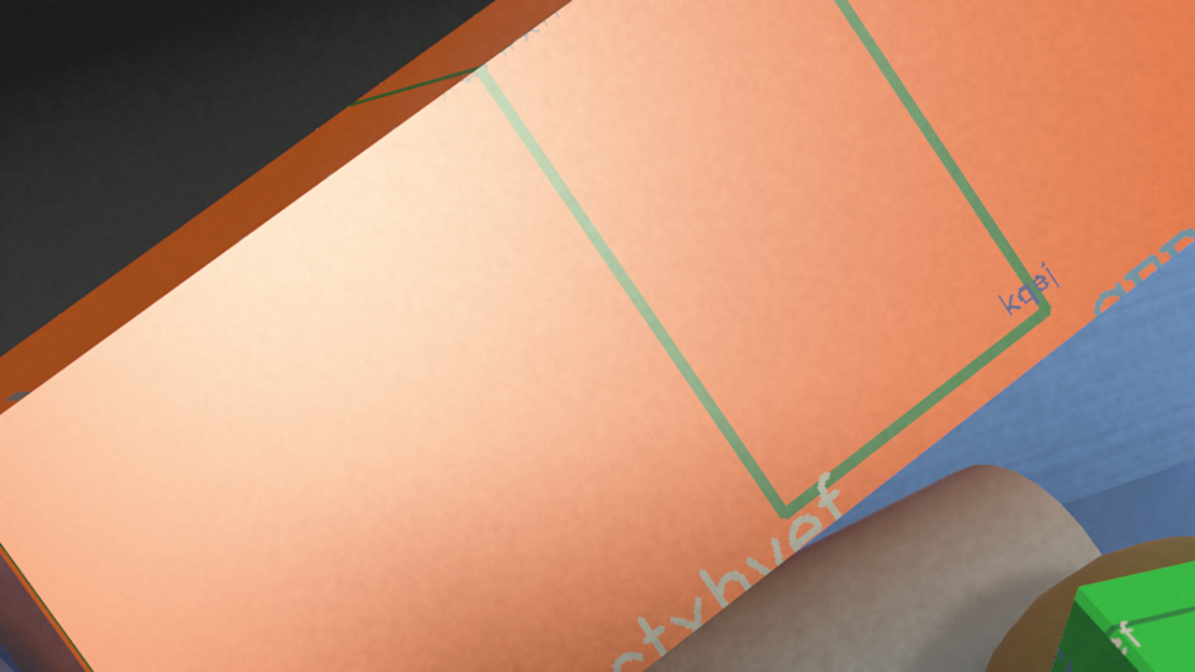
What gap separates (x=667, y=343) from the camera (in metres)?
0.574

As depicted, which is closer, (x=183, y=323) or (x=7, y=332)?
(x=183, y=323)

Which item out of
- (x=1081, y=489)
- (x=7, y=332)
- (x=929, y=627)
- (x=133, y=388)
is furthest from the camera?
(x=7, y=332)

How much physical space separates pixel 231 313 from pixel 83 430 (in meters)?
0.026

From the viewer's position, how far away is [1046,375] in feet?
2.466

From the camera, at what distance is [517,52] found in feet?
1.863

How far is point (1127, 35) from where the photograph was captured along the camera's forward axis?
595 mm

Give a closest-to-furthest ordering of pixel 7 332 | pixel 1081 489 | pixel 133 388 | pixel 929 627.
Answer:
pixel 133 388 < pixel 929 627 < pixel 1081 489 < pixel 7 332

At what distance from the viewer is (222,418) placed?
0.555 meters

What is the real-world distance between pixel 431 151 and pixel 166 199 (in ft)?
1.259

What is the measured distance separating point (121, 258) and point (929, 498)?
0.324 metres

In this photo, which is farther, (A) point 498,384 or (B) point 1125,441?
(B) point 1125,441

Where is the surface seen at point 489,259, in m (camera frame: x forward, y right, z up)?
(0.566, -0.015, 0.011)

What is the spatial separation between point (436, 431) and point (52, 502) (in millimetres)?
53

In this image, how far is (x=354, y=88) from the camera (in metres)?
0.995

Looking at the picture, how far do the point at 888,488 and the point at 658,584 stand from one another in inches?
6.86

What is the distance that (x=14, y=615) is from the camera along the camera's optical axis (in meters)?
0.578

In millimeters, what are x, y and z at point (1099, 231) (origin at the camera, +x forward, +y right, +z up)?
(594, 72, 15)

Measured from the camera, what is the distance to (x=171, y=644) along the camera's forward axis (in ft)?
1.811

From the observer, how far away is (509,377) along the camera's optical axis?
0.567 m

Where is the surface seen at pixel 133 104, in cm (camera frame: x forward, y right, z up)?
(99.7, -11.2, 5.6)

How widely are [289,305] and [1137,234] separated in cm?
12.5
